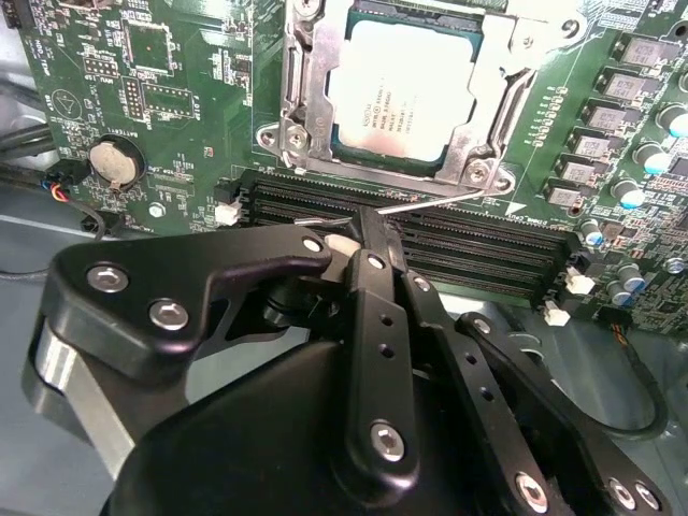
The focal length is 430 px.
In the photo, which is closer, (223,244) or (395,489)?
(395,489)

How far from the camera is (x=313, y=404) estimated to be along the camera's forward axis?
7.2 cm

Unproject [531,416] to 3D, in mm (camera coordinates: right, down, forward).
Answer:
(44, 37, 97)

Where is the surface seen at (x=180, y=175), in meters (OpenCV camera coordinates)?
(-0.072, -0.035, 0.188)

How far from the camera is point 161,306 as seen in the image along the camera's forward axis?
7.0 centimetres

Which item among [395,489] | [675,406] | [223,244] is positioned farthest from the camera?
[675,406]

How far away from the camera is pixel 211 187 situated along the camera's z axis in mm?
190

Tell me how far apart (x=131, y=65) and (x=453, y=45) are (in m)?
0.118

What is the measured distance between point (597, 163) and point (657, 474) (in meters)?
0.117

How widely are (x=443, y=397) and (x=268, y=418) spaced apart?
40 mm

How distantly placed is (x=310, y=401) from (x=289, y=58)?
118 millimetres

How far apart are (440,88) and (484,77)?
0.014 m

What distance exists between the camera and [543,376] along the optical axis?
10.6 cm

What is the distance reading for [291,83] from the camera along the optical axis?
14.9 cm

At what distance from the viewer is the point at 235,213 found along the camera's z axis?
0.175 metres

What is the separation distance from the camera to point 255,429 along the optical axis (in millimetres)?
63

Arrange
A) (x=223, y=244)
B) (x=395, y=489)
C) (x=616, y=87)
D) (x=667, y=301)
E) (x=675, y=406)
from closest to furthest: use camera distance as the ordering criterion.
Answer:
(x=395, y=489), (x=223, y=244), (x=616, y=87), (x=675, y=406), (x=667, y=301)

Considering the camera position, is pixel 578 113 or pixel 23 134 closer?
pixel 578 113

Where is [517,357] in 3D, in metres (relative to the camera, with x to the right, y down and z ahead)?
(0.045, 0.026, 0.110)

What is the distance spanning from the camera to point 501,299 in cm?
20.7

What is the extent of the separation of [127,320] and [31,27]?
6.06 inches

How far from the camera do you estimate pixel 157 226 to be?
0.209m

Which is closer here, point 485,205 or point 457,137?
point 457,137
